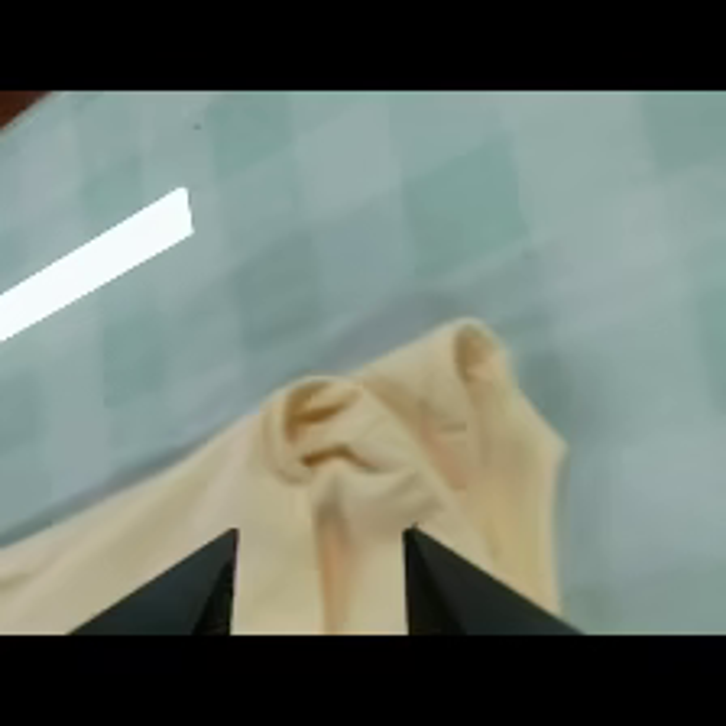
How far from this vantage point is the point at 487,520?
251 millimetres

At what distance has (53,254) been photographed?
0.378 metres

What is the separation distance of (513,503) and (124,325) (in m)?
0.198

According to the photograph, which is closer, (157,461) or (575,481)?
(575,481)

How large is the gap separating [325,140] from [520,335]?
4.56 inches

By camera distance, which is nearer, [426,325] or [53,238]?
[426,325]

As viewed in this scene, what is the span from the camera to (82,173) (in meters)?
0.373

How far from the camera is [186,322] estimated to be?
33.0 centimetres

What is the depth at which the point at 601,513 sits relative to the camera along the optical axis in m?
0.236

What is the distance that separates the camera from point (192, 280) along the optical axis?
1.084 feet

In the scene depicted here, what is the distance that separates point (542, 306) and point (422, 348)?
4.3 cm

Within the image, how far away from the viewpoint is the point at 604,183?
0.244m

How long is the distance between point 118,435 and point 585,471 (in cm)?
20.7

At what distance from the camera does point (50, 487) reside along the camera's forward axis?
1.189ft

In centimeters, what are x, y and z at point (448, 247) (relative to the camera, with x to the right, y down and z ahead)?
(4.9, -5.7, 27.0)

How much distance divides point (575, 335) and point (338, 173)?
0.115m

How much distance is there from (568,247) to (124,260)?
20.5cm

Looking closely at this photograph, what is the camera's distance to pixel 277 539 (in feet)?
0.946

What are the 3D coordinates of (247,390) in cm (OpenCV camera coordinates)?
(-2.8, -0.5, 31.0)

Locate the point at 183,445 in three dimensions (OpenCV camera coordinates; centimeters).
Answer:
(-5.8, 1.8, 32.4)
